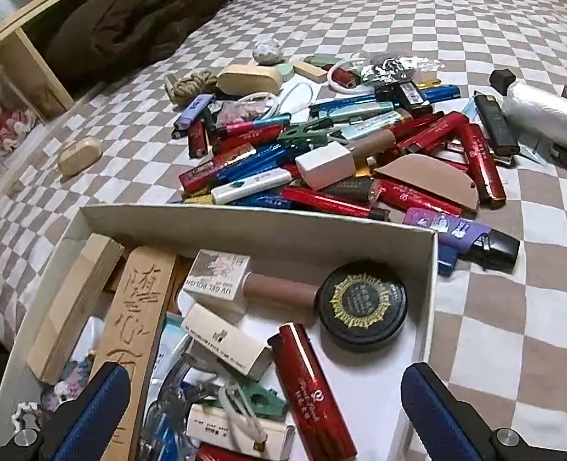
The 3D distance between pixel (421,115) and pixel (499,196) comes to 10.5 centimeters.
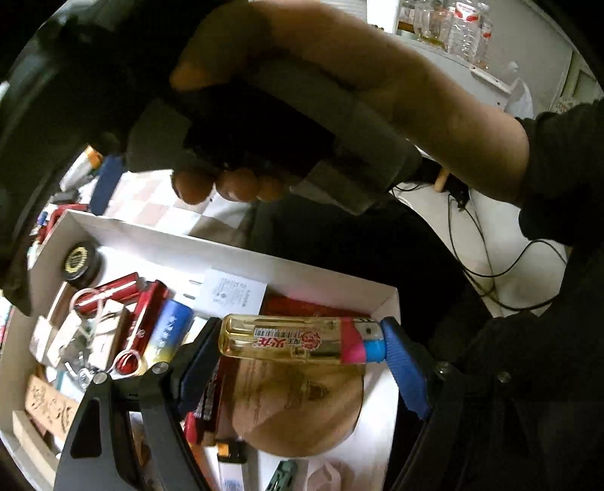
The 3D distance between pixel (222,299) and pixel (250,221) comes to 8.0 centimeters.
